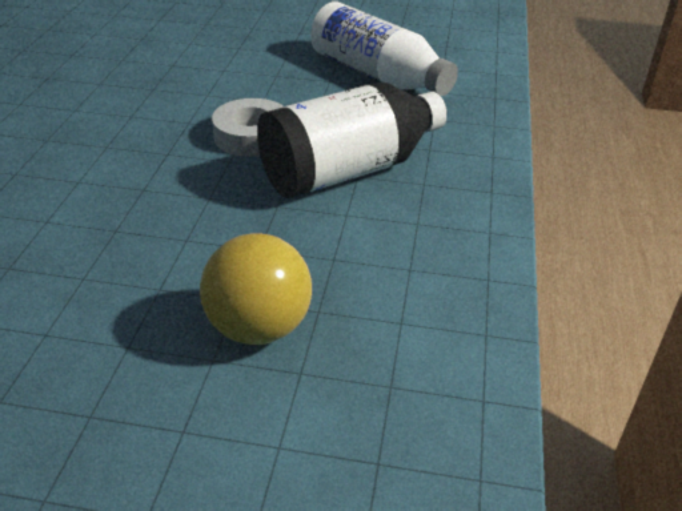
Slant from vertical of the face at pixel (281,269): 52 degrees
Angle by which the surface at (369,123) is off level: 48 degrees
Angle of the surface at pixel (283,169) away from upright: 0 degrees
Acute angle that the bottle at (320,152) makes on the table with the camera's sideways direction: 31 degrees
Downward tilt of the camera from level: 39 degrees
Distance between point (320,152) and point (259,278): 0.152 metres
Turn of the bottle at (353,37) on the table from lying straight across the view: 46 degrees
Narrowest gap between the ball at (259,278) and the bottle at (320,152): 0.086 metres
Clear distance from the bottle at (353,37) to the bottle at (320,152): 0.048 metres
